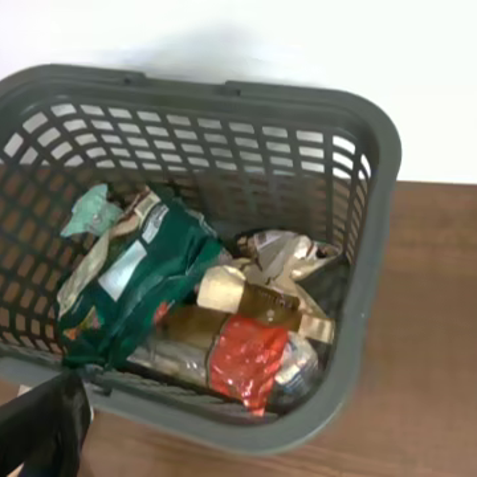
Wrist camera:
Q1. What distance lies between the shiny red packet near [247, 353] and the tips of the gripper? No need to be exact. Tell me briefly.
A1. 37 cm from the fingertips.

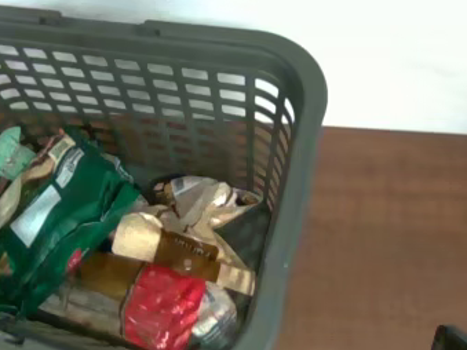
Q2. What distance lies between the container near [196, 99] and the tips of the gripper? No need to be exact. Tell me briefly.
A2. 40 cm from the fingertips.

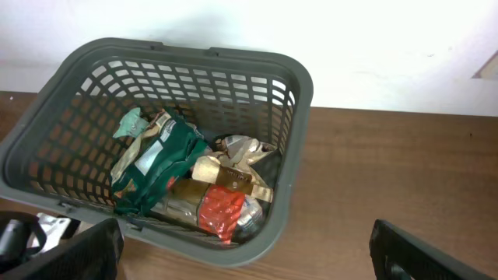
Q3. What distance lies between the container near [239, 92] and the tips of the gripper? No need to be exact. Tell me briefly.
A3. 40 cm from the fingertips.

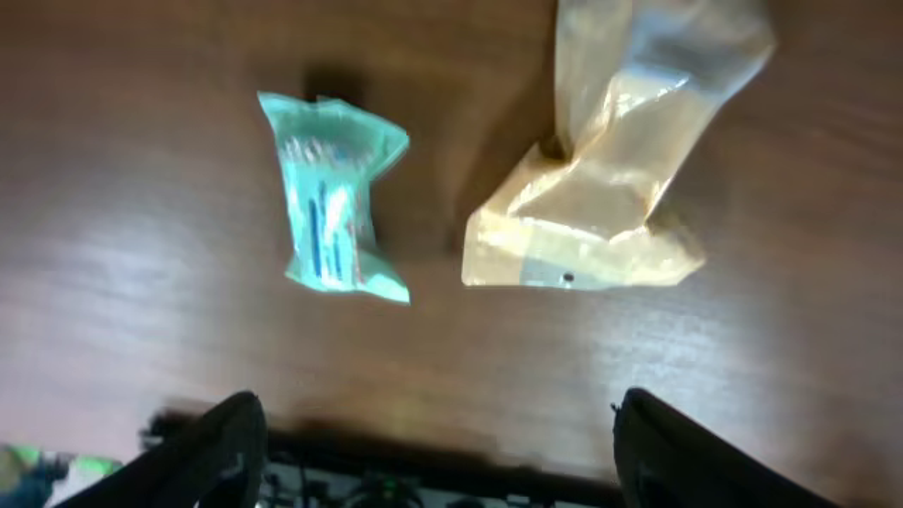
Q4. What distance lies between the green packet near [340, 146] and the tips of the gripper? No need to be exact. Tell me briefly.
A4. 18 cm from the fingertips.

